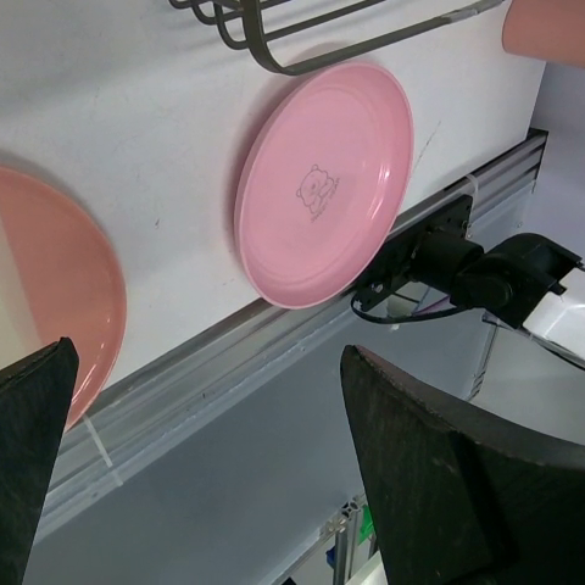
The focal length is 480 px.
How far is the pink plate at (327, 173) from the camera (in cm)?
36.7
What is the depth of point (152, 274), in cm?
33.9
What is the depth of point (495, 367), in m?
0.97
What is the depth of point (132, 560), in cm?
47.2
